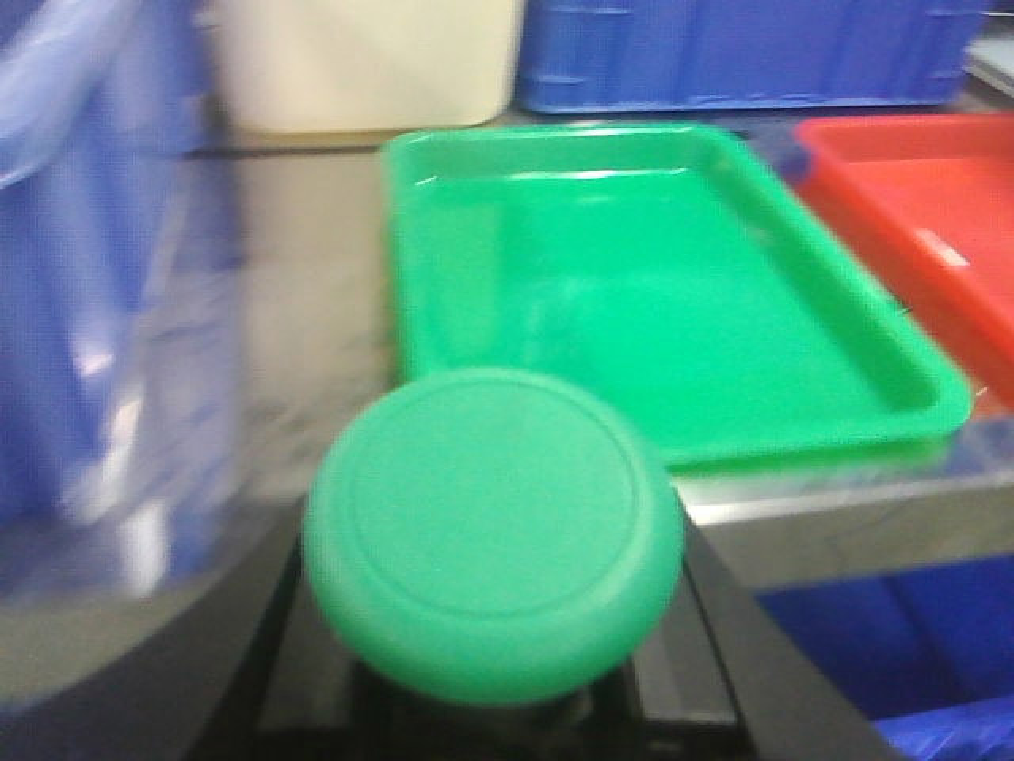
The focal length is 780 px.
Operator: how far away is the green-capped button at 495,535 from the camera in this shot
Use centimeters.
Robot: 7.7 cm
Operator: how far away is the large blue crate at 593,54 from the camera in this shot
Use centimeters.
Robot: 64.7 cm
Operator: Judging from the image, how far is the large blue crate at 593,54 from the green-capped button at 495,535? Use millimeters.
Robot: 631 mm
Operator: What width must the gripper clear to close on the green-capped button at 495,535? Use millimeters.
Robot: 37 mm
